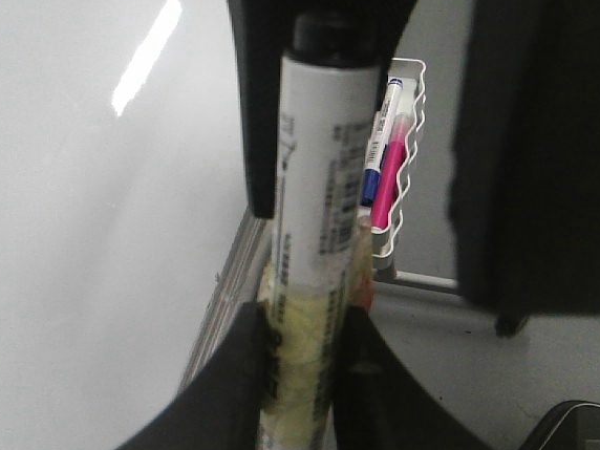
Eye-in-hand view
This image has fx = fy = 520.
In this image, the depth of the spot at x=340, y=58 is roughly 72 mm.
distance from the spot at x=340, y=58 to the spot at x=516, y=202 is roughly 40 mm
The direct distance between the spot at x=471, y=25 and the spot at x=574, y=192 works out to 53 mm.
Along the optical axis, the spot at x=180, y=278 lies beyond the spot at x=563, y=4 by 160 mm.
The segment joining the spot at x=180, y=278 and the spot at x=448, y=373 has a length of 831 mm.
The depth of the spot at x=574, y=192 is 85 mm.
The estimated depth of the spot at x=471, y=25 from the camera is 118 mm.
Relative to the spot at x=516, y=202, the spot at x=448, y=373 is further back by 870 mm.
